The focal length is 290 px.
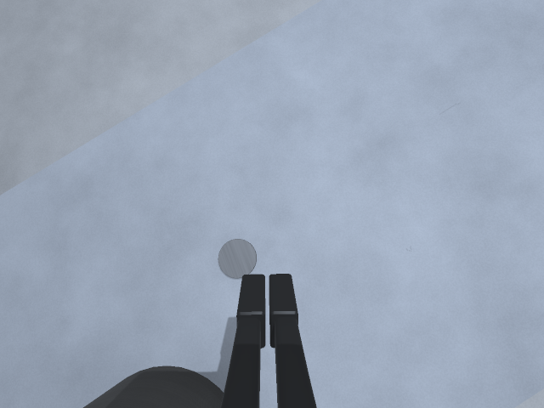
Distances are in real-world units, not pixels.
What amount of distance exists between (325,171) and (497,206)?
9.1cm

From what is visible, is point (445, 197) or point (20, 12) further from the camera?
point (20, 12)

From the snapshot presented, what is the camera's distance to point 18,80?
0.194 metres

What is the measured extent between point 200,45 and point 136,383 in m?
0.192

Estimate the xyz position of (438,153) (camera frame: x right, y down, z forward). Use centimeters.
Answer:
(9.2, -2.8, 16.0)

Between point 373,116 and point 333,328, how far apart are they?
11.9cm

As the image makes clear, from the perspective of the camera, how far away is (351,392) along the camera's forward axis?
0.142 meters

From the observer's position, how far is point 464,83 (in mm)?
166

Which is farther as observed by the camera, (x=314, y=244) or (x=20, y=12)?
(x=20, y=12)

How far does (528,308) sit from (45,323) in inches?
9.97

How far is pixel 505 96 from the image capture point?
6.40 inches

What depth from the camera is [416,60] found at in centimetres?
17.1

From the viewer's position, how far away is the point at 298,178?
0.164 metres

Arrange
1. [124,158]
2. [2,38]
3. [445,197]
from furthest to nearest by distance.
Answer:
[2,38] > [124,158] > [445,197]

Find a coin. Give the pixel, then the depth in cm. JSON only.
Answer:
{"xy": [237, 257], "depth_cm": 15.7}

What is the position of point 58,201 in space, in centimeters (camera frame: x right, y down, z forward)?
(-12.9, -0.1, 17.5)

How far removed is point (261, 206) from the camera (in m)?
0.163

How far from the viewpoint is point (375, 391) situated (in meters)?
0.141
